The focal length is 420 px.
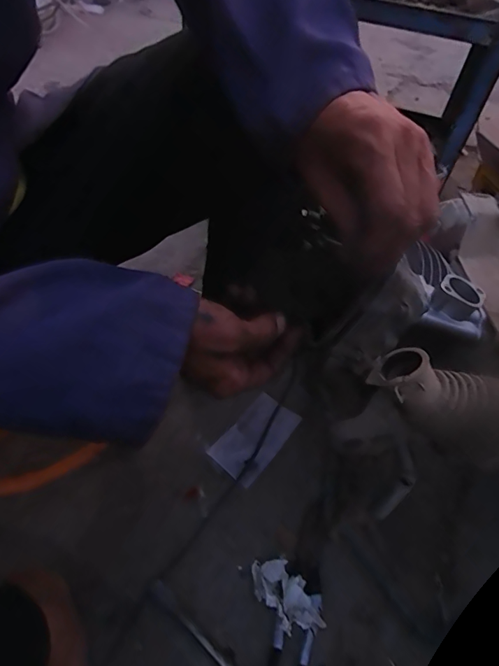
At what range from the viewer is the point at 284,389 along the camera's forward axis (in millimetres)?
673

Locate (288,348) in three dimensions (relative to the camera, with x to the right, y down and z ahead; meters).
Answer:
(0.033, 0.013, 0.348)

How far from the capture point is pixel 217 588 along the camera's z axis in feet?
1.58

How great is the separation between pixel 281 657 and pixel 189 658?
96 mm

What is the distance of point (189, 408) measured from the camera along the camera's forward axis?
621 millimetres

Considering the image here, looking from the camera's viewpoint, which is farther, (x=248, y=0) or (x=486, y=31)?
(x=486, y=31)

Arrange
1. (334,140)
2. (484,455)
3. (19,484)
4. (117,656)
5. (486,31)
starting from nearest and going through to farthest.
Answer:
(334,140)
(484,455)
(117,656)
(19,484)
(486,31)

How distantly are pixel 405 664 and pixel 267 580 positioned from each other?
0.16 meters

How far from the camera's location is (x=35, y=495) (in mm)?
550

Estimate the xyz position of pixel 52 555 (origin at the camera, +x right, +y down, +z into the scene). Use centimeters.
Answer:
(-23.8, 26.8, 50.1)

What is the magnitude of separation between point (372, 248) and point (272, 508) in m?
0.40

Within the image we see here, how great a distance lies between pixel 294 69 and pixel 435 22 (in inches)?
25.26

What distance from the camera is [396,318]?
12.94 inches

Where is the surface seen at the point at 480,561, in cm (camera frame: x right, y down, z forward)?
(28.8, 28.4, 51.7)

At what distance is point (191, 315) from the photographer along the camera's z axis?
11.16 inches

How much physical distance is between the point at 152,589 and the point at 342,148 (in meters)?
0.49

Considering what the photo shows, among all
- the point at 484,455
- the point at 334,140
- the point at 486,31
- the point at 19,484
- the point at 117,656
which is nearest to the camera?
the point at 334,140

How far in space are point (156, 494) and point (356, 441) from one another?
291mm

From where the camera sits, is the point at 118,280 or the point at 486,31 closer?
the point at 118,280

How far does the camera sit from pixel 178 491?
0.56m

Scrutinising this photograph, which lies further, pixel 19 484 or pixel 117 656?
pixel 19 484

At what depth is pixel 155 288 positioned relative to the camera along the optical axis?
0.948ft

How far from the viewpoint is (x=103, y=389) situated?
250 mm
